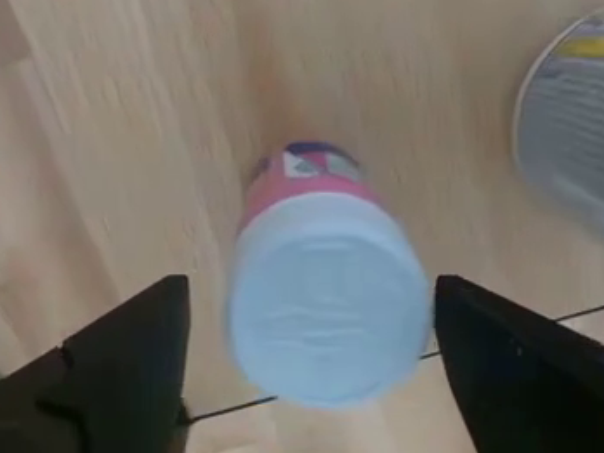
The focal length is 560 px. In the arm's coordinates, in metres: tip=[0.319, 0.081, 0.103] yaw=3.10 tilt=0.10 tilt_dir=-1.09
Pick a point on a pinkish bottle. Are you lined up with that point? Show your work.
Pinkish bottle: at (330, 301)
Going straight down, the gripper lands at: (320, 297)
Offset right in the picture: about 0.002 m
Offset up in the picture: about 0.003 m
Picture right, in the arm's axes = (cos(yaw), sin(yaw)) = (cos(3.10), sin(3.10)) = (-0.999, 0.042)
Picture up, in the arm's axes = (-sin(yaw), cos(yaw)) = (-0.042, -0.999)
Move = offset right * picture right + offset up * picture up = 0.002 * (-0.999, 0.042) + 0.003 * (-0.042, -0.999) = (-0.002, -0.003) m
New position = tip + move = (0.319, 0.081) + (-0.002, -0.003) = (0.317, 0.078) m
Length of the move = sqrt((-0.002)^2 + (-0.003)^2) = 0.004 m
Lined up (within 0.02 m)? 0.004 < 0.02, so yes
